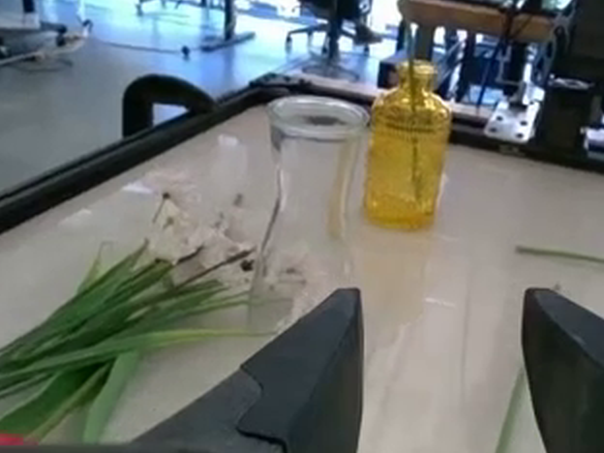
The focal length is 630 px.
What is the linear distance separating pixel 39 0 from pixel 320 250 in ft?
14.527

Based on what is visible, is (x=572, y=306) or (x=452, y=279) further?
(x=452, y=279)

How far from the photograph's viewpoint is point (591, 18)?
579mm

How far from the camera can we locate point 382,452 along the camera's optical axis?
11.61 inches

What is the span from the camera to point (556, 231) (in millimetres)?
513

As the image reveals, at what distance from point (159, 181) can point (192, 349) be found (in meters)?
0.231

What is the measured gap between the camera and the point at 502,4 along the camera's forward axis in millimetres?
1612

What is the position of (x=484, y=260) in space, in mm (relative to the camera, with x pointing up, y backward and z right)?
(-26, -463, 139)

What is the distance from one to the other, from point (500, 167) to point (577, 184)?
8.0 centimetres

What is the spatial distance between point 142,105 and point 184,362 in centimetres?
39.9

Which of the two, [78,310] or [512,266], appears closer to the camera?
[78,310]

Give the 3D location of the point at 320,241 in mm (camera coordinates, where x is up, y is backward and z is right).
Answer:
(-7, -314, 10)

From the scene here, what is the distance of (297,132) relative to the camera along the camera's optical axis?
0.964 feet

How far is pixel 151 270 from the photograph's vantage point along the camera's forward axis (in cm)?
35.3

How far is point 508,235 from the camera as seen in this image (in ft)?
1.643

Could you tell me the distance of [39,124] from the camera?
2.689 m

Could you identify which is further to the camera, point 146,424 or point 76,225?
point 76,225

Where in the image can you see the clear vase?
[318, 175]
